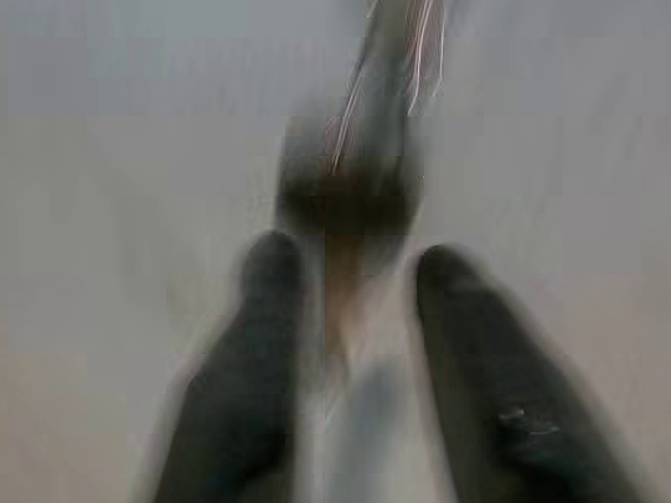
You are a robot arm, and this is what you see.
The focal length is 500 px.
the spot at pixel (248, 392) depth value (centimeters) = 6.1
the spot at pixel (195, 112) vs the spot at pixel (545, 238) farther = spot at pixel (195, 112)
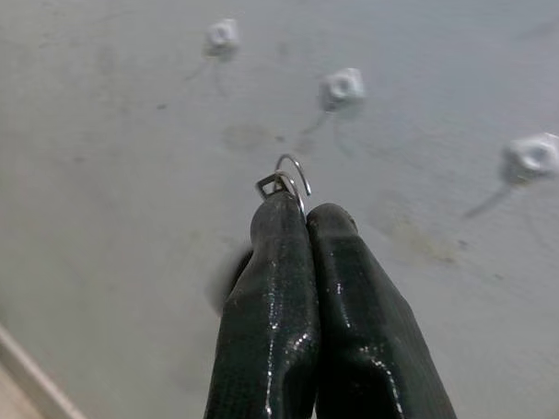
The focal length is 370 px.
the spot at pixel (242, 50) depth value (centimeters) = 56.5
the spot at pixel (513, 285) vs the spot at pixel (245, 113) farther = spot at pixel (245, 113)
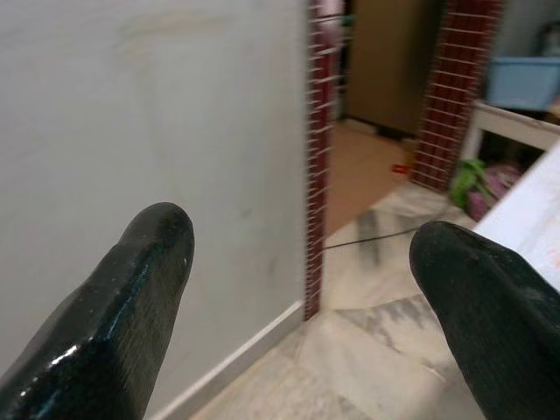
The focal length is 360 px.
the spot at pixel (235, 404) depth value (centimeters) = 85.9
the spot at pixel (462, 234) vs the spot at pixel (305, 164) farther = spot at pixel (305, 164)
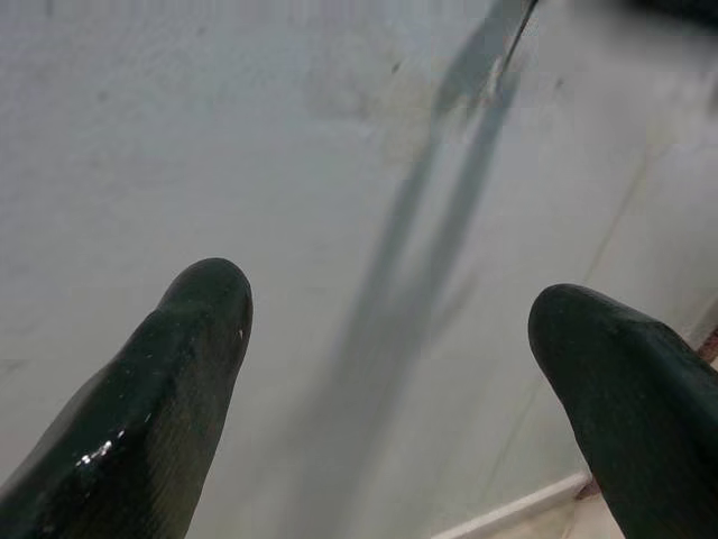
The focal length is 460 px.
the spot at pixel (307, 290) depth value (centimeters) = 31.6
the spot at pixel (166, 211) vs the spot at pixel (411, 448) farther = spot at pixel (411, 448)
